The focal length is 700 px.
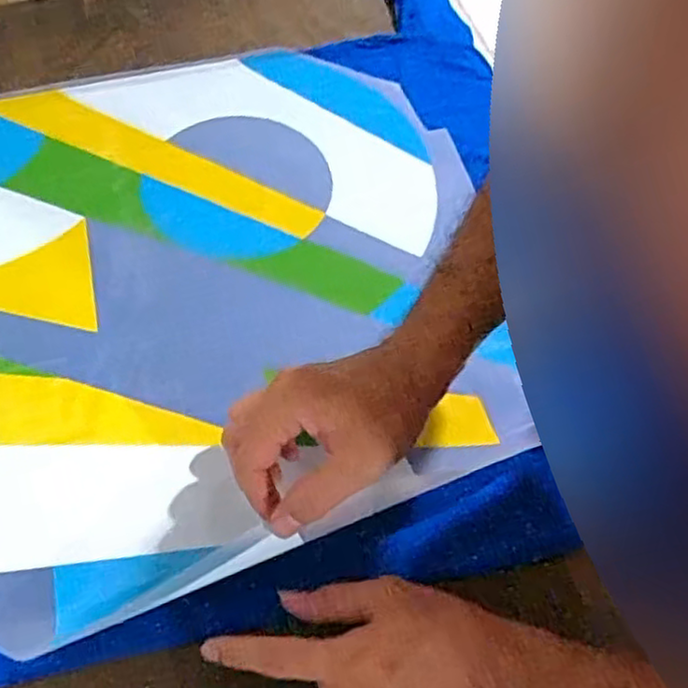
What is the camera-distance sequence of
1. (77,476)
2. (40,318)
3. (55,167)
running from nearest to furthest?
(77,476) → (40,318) → (55,167)

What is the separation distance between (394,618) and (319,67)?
0.51 m

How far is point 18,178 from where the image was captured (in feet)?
1.91

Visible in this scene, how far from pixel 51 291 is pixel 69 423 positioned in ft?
0.39

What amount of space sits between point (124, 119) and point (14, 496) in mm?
364

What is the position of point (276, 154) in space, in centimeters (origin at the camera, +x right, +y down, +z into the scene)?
(-6.3, -16.4, 61.0)

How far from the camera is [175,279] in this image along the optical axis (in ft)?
1.77

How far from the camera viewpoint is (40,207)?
0.56 m

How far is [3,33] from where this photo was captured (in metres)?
0.67

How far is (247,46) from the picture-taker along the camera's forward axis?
0.70 m

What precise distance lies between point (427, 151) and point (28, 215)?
348mm

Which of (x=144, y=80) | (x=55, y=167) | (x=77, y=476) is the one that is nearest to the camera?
(x=77, y=476)

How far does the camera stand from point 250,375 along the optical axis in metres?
0.50

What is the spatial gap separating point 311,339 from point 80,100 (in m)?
0.34

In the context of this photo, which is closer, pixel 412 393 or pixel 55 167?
pixel 412 393

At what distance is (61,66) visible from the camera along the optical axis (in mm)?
674

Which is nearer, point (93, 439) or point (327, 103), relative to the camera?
point (93, 439)

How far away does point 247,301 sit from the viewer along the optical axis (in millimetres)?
534

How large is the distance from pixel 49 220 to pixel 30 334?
112mm

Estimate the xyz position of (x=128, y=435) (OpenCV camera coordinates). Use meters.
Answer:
(-0.152, 0.064, 0.467)

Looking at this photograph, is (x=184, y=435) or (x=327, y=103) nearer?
(x=184, y=435)

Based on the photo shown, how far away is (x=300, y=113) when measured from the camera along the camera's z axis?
650 millimetres

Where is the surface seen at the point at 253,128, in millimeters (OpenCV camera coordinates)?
(-86, -194, 630)
